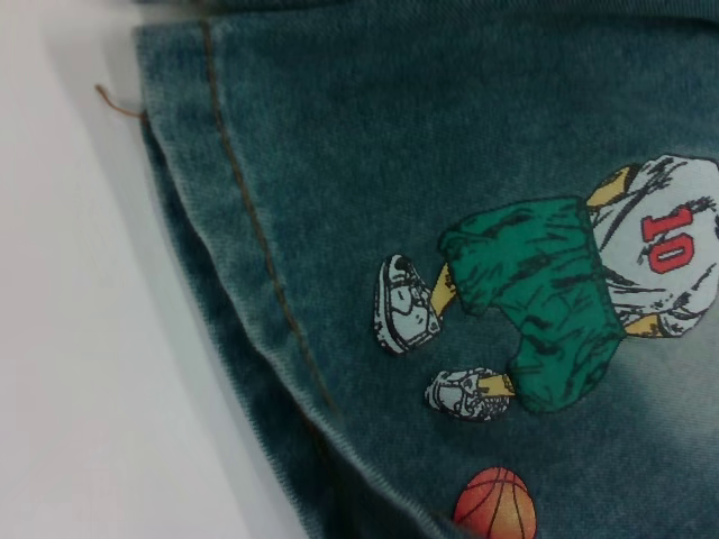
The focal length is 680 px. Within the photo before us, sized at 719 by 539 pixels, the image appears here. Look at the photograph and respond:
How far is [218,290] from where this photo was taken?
16.2cm

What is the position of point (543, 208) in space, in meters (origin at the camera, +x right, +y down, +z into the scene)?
(0.059, -0.020, 0.211)

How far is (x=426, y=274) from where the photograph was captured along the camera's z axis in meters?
0.188

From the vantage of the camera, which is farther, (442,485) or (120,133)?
(442,485)

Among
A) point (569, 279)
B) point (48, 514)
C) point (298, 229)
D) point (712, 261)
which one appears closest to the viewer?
point (48, 514)

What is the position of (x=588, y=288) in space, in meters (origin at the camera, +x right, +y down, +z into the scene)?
(0.075, 0.005, 0.218)

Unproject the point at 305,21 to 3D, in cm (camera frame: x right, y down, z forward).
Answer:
(-1.1, -6.1, 16.7)

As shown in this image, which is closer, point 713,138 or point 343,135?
point 343,135

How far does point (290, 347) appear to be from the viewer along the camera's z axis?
167 mm

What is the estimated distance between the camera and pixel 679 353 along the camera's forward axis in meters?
0.236

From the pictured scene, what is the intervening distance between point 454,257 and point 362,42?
64 mm

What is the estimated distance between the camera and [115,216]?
155mm

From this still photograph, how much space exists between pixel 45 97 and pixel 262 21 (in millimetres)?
51

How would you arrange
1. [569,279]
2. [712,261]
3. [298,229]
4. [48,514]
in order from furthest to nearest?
[712,261]
[569,279]
[298,229]
[48,514]

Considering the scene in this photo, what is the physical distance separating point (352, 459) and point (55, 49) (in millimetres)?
118

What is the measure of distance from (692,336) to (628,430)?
0.151 feet

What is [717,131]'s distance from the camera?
9.66 inches

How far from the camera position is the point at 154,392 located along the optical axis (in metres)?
0.157

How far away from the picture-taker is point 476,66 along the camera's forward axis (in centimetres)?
20.1

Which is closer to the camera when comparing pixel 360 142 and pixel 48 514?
pixel 48 514

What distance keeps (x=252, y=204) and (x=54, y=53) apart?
54 mm

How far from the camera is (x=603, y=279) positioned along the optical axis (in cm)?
22.2

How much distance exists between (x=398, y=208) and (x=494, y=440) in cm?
7.1
